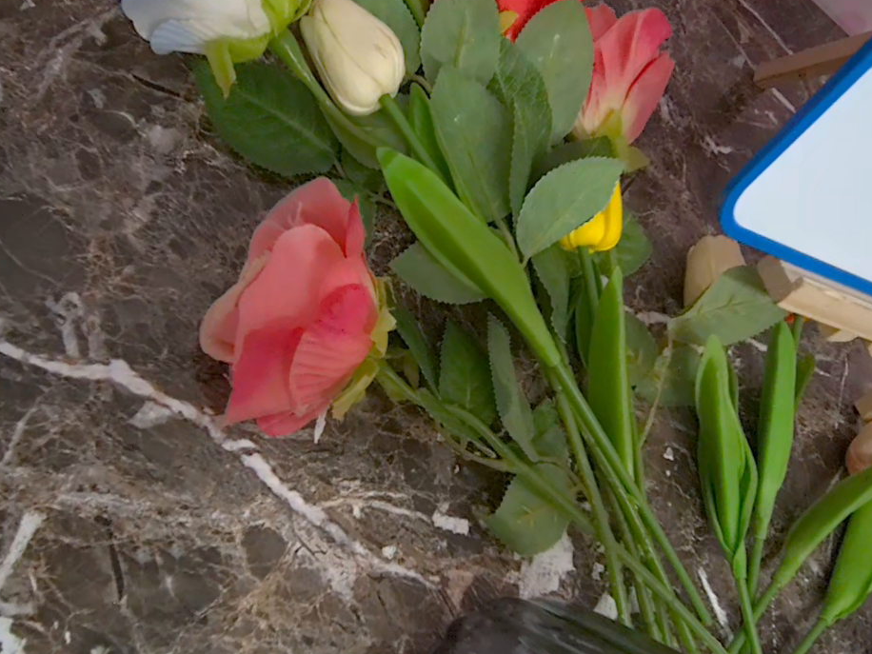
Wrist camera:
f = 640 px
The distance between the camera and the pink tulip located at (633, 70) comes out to 297 mm.
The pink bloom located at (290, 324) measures 48 mm across.
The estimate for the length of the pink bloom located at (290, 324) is 78 mm.
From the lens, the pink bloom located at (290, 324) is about 204 mm away.
